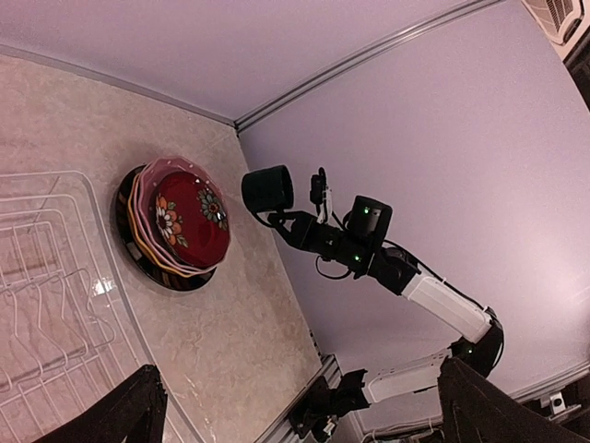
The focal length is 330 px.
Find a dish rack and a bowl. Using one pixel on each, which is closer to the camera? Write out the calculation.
Dish rack: pixel (72, 341), depth ≈ 30.5 cm
Bowl: pixel (191, 216), depth ≈ 50.7 cm
Compare the depths: 30.5 < 50.7
Answer: dish rack
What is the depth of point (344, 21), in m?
0.661
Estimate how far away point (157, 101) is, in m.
0.624
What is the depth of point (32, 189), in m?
0.323
